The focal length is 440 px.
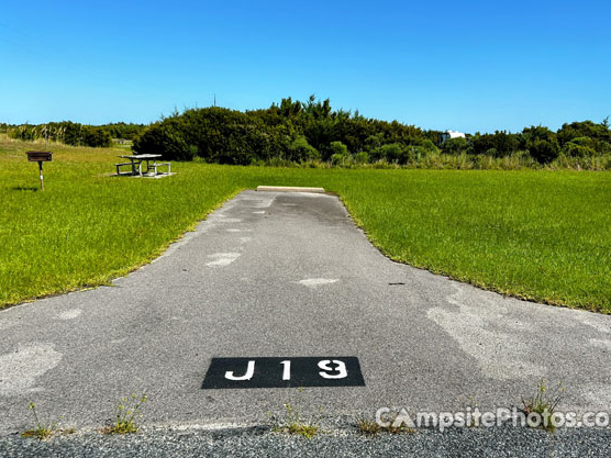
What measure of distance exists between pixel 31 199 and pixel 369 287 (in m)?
9.76

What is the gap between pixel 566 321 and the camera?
4383 mm

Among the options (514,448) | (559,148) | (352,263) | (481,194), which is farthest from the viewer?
(559,148)

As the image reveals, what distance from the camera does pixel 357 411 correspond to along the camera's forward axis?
2.83 m

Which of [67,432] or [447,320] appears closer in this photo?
[67,432]

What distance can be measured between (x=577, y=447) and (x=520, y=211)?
9560 mm

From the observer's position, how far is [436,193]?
14355 millimetres

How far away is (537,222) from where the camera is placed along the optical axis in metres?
9.69

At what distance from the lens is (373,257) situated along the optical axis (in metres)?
6.71

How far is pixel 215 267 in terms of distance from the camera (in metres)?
5.98

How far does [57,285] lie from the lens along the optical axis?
5.06 meters

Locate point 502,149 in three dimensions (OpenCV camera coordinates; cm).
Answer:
(1393, -560, 3127)

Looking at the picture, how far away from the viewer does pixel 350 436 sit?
259 cm

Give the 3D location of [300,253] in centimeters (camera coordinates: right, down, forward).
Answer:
(-8, 37, 682)

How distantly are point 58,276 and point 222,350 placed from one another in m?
2.89

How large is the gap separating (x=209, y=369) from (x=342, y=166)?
2242cm

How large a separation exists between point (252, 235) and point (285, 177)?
11.3 m

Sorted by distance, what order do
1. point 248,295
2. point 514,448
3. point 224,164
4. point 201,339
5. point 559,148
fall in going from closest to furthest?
point 514,448
point 201,339
point 248,295
point 224,164
point 559,148

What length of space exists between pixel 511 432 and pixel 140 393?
2.36 meters

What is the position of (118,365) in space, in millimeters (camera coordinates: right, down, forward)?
(-1416, 1028, 3356)

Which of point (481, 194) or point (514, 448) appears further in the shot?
point (481, 194)

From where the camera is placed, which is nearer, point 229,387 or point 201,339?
point 229,387

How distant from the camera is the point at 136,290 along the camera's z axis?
5.03 m
